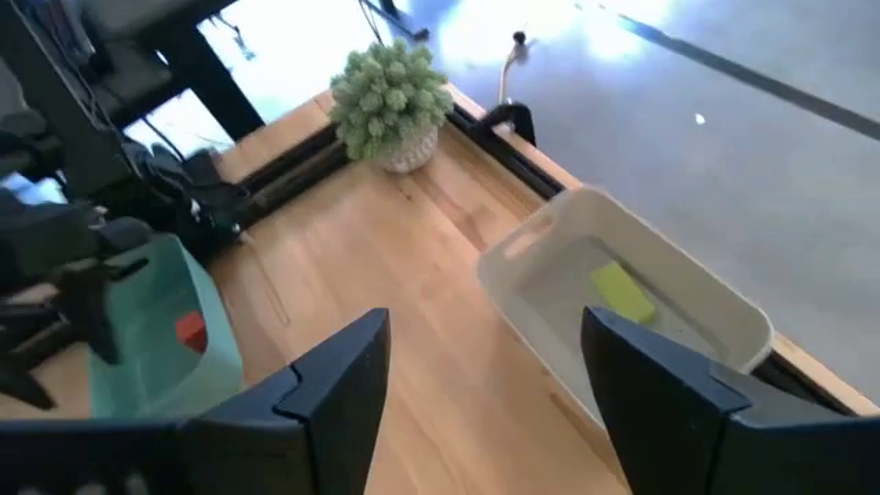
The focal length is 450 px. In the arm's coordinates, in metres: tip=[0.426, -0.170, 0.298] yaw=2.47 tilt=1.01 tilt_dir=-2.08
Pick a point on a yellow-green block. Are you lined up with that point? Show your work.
Yellow-green block: pixel (622, 293)
Going straight down, the gripper lands: below the image
Gap right in the image ≈ 0.081 m
Gap up in the image ≈ 0.160 m
Image right, in the arm's axes = (cos(yaw), sin(yaw)) = (cos(2.47), sin(2.47)) = (-0.783, 0.622)
Image up, in the arm's axes = (-sin(yaw), cos(yaw)) = (-0.622, -0.783)
Move = gap right · image right + gap up · image up = 0.081 · (-0.783, 0.622) + 0.160 · (-0.622, -0.783) = (-0.163, -0.075) m
New position = tip + move = (0.426, -0.170) + (-0.163, -0.075) = (0.263, -0.245) m
Length of the move = √((-0.163)² + (-0.075)²) = 0.179 m
Lined up (within 0.02 m)? 0.179 ≥ 0.02, so no
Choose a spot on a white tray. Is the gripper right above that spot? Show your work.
White tray: pixel (582, 234)
Going straight down, the gripper lands: below the image
Gap right in the image ≈ 0.057 m
Gap up in the image ≈ 0.228 m
Image right, in the arm's axes = (cos(yaw), sin(yaw)) = (cos(2.47), sin(2.47)) = (-0.783, 0.622)
Image up, in the arm's axes = (-sin(yaw), cos(yaw)) = (-0.622, -0.783)
Move = gap right · image right + gap up · image up = 0.057 · (-0.783, 0.622) + 0.228 · (-0.622, -0.783) = (-0.186, -0.143) m
New position = tip + move = (0.426, -0.170) + (-0.186, -0.143) = (0.240, -0.313) m
Length of the move = √((-0.186)² + (-0.143)²) = 0.235 m
Lined up (within 0.02 m)? 0.235 ≥ 0.02, so no
